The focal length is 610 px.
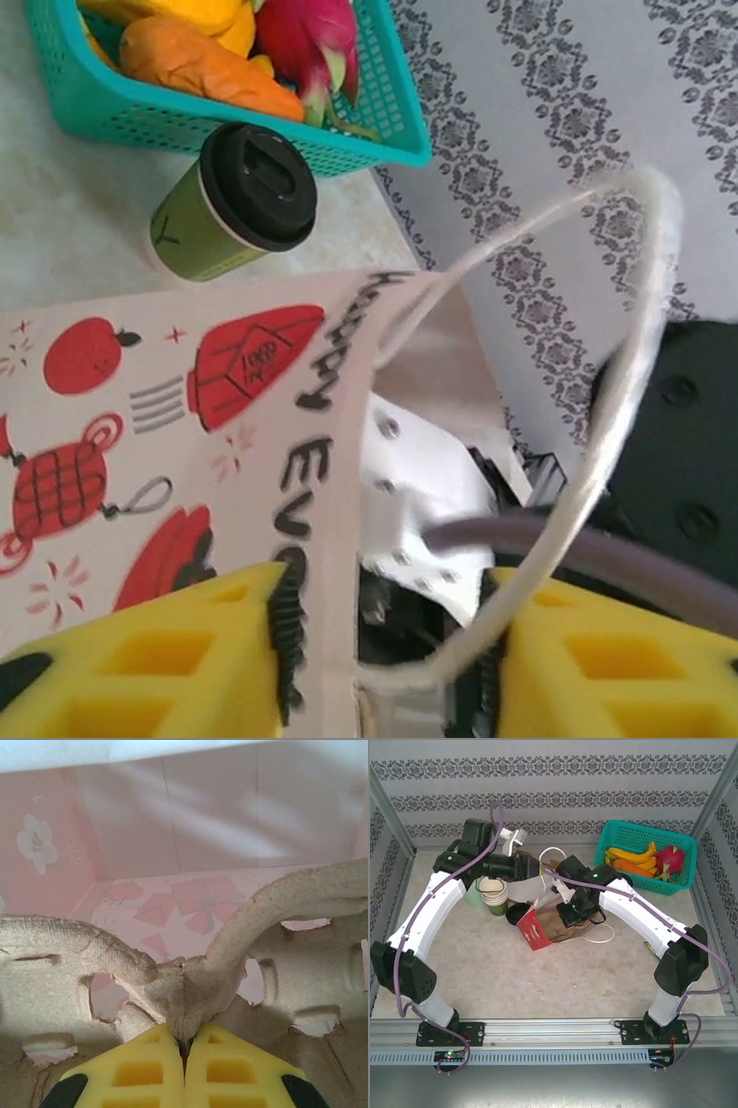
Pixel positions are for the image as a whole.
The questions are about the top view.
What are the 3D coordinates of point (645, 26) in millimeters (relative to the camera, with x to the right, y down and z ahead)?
(264, -327, 568)

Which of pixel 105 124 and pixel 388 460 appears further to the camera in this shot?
pixel 105 124

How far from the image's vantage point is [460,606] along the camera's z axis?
0.541 ft

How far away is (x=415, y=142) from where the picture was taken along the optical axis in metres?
0.586

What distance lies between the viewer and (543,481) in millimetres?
787

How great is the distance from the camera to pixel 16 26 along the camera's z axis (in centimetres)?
42.6

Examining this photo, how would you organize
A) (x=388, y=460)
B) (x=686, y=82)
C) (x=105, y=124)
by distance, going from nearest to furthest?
1. (x=388, y=460)
2. (x=105, y=124)
3. (x=686, y=82)

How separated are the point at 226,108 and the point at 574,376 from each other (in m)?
0.534

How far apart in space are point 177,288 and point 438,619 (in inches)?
13.85

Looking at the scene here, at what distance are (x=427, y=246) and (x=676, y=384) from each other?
69.0cm

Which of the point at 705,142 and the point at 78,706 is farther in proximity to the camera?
the point at 705,142

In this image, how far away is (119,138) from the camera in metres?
0.447

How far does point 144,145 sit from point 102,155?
0.106ft

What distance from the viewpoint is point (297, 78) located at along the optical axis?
1.840ft

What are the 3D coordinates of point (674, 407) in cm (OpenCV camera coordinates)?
(6.2, 0.8, 12.0)

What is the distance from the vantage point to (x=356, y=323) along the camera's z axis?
0.612 feet

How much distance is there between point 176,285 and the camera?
464 mm
